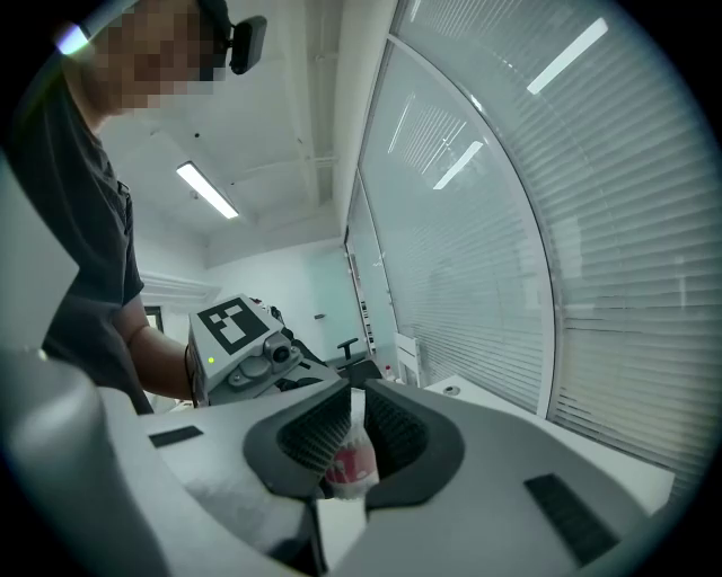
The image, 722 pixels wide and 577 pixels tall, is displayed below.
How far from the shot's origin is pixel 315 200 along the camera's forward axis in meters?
3.205

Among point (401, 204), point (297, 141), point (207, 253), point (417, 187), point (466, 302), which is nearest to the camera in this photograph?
point (466, 302)

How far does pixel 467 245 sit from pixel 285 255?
3353 millimetres

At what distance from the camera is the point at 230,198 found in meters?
2.245

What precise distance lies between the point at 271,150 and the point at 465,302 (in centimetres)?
289.2

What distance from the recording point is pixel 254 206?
2.856 m

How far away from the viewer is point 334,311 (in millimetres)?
3245

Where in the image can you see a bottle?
(350, 463)

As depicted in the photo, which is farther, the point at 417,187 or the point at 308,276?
the point at 308,276

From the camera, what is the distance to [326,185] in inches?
120.78

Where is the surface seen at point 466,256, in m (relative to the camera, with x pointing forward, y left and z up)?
(0.515, -0.350, 0.122)

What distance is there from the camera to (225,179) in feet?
6.154

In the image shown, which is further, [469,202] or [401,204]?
[401,204]

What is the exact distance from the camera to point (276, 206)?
3.156 metres

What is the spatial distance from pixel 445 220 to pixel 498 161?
11.16 inches

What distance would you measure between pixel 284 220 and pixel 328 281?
164.7 centimetres

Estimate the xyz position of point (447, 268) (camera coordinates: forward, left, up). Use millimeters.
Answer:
(627, -334, 94)

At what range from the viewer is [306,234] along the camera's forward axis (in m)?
3.327
